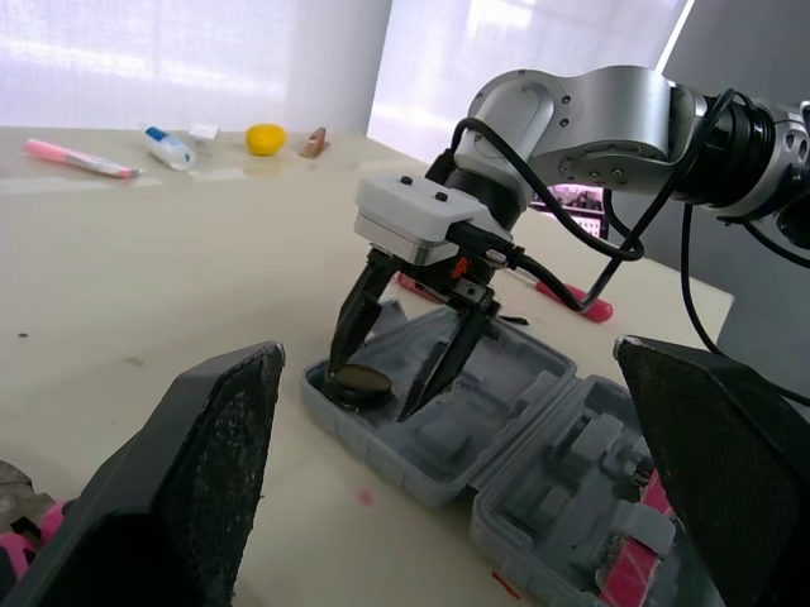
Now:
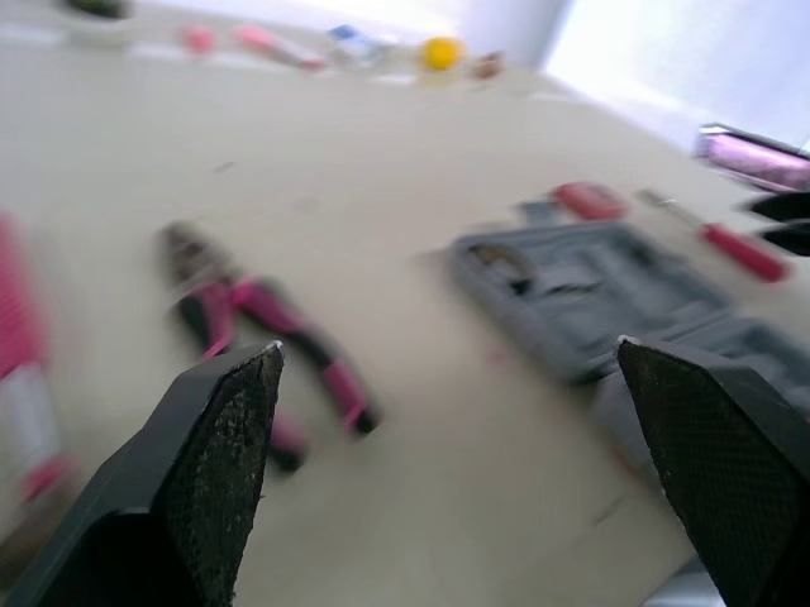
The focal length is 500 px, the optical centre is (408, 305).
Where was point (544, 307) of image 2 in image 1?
[404, 422]
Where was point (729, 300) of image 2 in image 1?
[567, 363]
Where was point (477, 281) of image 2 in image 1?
[332, 414]
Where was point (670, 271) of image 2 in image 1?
[513, 343]
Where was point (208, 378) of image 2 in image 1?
on the gripper
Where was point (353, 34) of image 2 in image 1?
[165, 135]
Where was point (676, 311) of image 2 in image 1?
[525, 388]
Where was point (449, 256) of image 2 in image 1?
[300, 386]
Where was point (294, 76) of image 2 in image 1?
[102, 193]
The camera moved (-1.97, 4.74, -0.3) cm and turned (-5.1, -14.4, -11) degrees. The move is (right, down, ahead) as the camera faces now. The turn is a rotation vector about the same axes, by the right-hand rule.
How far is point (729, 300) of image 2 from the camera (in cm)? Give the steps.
In image 1: (567, 363)
Lens distortion: small
Without the rotation = (567, 363) rotated by (5.1, 14.4, 11) degrees = (706, 368)
Disparity in y = 368 - 300 = 68 px
Pixels from centre = 368 - 305 = 63 px
Depth = (focal length × move down - pixels from centre × move ahead) / disparity = (500 × 4.74 - 63 × (-0.3)) / 68 = (2370 - (-18.9)) / 68 = 2388.9 / 68 = 35.1 cm
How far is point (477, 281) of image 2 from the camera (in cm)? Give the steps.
In image 1: (332, 414)
Lens distortion: small
Without the rotation = (332, 414) rotated by (5.1, 14.4, 11) degrees = (443, 363)
Disparity in y = 363 - 281 = 82 px
Pixels from centre = 363 - 305 = 58 px
Depth = (focal length × move down - pixels from centre × move ahead) / disparity = (500 × 4.74 - 58 × (-0.3)) / 82 = (2370 - (-17.4)) / 82 = 2387.4 / 82 = 29.1 cm
